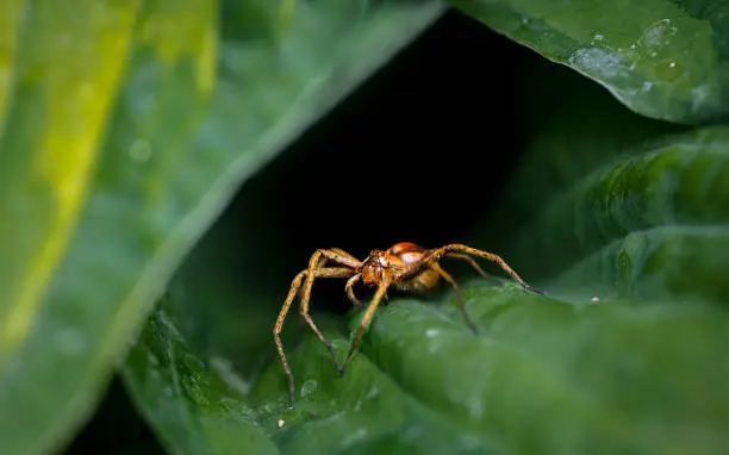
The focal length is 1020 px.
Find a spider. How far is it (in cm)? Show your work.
Location: (379, 275)
Edge pixels: (279, 316), (498, 256)
Span in pixels = √((498 − 279)² + (316 − 256)²) = 227 px
True span ≈ 3.2 cm
Depth = focal length × true span ÷ span in pixels = 1020 × 3.2 ÷ 227 = 14.4 cm
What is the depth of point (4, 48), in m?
0.095
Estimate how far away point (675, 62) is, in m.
0.111
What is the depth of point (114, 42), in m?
0.097
